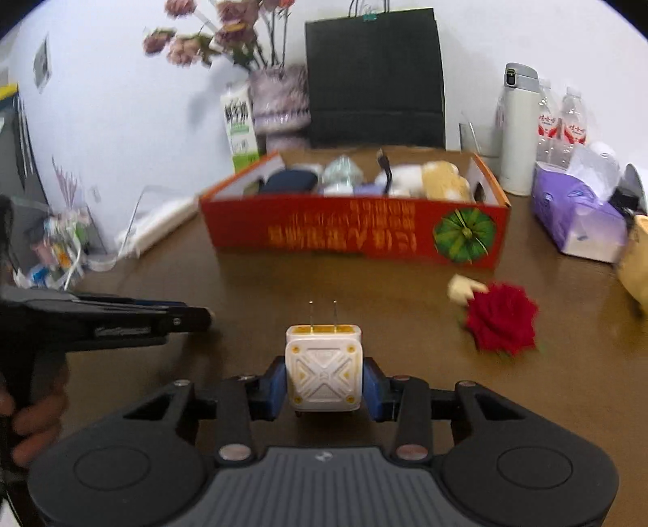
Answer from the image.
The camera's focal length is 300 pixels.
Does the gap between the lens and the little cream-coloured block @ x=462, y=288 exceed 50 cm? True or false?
false
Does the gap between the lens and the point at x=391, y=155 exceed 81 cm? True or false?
false
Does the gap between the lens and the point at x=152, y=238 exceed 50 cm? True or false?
false
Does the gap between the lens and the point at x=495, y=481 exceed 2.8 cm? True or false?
true
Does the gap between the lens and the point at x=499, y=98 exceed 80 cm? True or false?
false
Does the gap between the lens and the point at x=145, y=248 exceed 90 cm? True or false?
false
